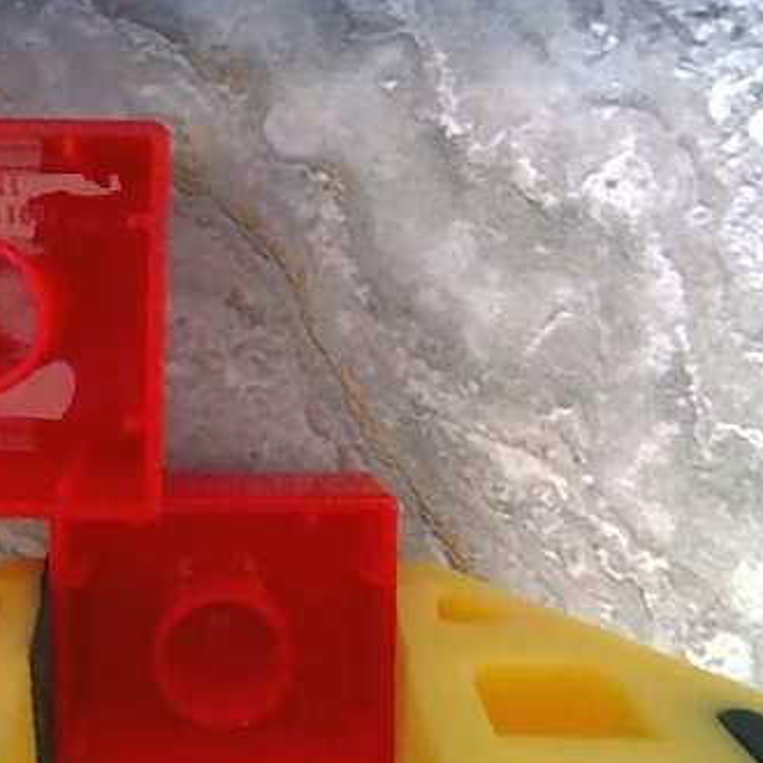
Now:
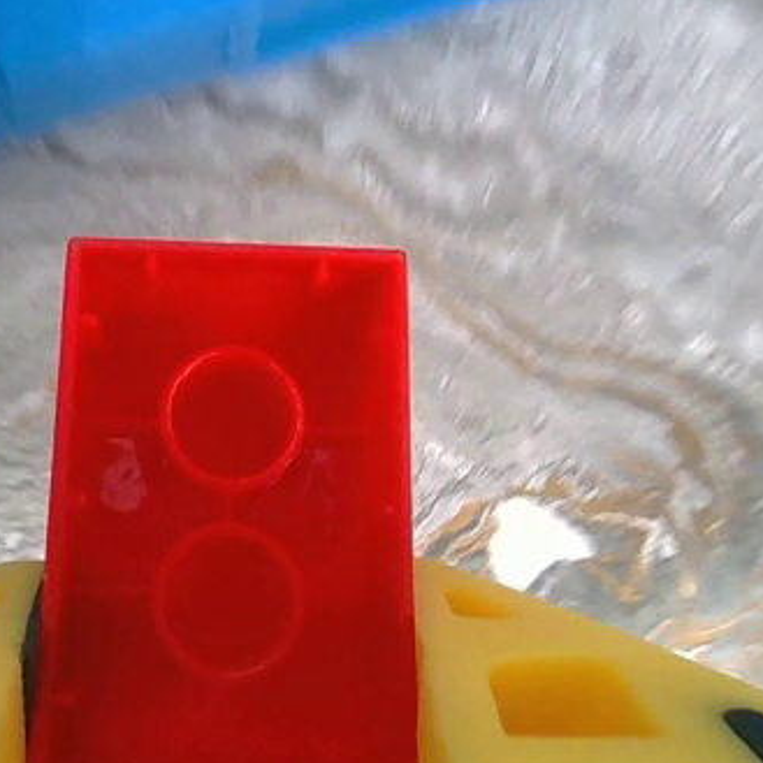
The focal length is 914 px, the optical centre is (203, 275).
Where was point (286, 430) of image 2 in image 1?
moved
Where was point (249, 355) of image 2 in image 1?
moved
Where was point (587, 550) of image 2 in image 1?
out of view
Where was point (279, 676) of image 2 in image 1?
moved
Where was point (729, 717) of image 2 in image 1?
on the gripper
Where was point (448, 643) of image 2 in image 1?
on the gripper
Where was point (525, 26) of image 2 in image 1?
out of view
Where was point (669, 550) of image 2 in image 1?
out of view
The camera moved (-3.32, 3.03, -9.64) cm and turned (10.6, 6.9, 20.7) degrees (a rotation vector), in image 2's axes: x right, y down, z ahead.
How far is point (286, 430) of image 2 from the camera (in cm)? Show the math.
In image 1: it moved, so can't triangulate
Depth by eye ≈ 7.8 cm
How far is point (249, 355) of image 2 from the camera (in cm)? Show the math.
In image 1: it moved, so can't triangulate
Depth by eye ≈ 8.0 cm
